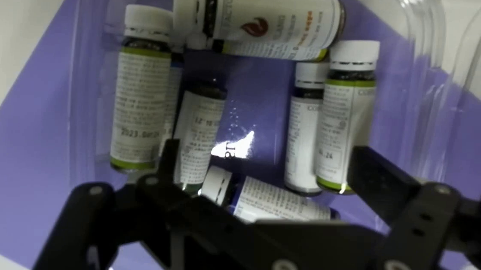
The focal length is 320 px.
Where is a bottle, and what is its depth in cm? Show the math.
Location: (350, 88)
Endpoints: (334, 192), (357, 40)
Span in pixels = √((357 − 334)² + (192 − 40)²) = 154 px
Real span ≈ 7.7 cm
Distance = focal length × real span / span in pixels = 320 × 7.7 / 154 = 16.0 cm
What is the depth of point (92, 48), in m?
0.184
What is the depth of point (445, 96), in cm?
20.7
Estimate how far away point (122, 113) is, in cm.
14.9
